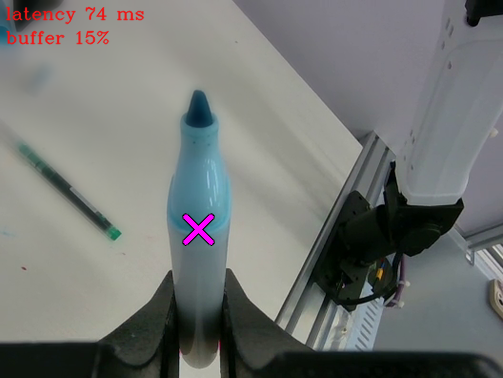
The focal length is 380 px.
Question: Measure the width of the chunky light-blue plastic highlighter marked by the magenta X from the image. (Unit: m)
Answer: Approx. 0.014 m

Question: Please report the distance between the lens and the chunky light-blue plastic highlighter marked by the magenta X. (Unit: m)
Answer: Approx. 0.079 m

